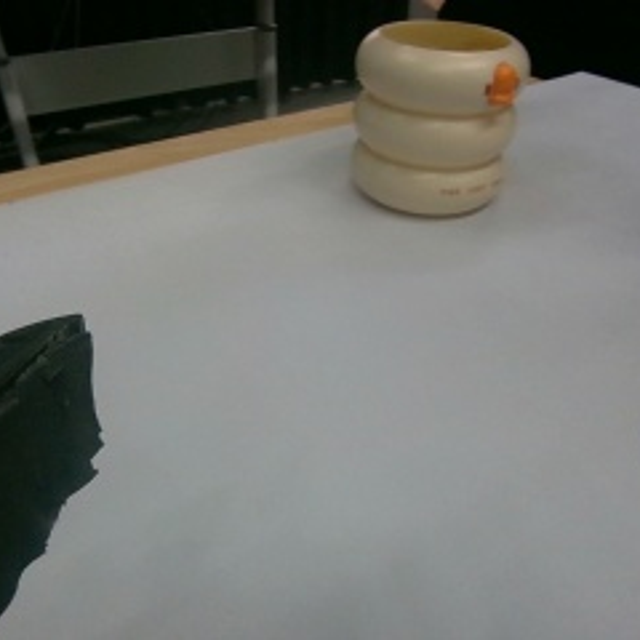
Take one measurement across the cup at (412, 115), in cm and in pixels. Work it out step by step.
True size ~ 9.6 cm
Opposite edges: (353, 110), (513, 126)
Apparent size = sqrt((513 - 353)**2 + (126 - 110)**2) = 161 px
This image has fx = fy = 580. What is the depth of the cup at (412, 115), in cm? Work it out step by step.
Depth = focal length * true size / apparent size = 580 * 9.6 / 161 = 34.6 cm
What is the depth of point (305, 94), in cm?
246.7
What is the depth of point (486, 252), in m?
0.342
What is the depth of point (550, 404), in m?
0.247
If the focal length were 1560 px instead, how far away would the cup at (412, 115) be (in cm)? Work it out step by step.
Depth = focal length * true size / apparent size = 1560 * 9.6 / 161 = 93.0 cm
